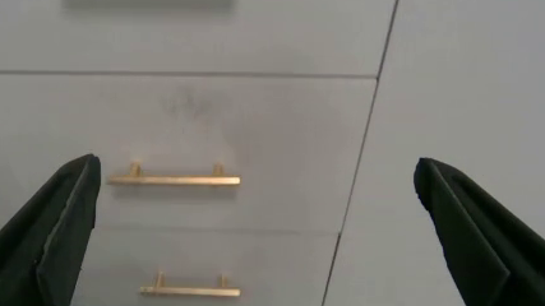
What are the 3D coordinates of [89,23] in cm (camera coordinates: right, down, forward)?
(-14.7, -10.4, 32.6)

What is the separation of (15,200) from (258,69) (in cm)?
33.2

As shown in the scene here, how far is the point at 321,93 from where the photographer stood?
0.38 meters

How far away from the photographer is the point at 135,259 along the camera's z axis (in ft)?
1.75

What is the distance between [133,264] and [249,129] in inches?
11.00

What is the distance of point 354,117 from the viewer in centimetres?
39.7

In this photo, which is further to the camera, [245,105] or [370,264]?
[370,264]

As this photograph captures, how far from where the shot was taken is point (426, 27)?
34.3 centimetres

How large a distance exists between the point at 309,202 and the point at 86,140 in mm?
247

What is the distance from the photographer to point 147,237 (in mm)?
503

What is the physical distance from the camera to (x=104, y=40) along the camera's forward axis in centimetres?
33.6

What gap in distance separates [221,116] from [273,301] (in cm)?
34.0

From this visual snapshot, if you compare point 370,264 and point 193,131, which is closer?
point 193,131

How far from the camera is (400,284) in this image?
1.937 ft

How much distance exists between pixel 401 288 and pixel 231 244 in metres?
0.26

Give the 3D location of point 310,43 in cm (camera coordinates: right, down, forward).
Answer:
(3.0, -8.8, 34.7)

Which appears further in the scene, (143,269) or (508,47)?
(143,269)

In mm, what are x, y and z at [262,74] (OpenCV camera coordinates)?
(-10, -67, 364)

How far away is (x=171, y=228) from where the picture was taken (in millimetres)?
493

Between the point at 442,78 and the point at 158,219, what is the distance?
0.33m

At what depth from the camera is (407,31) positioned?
0.34 m
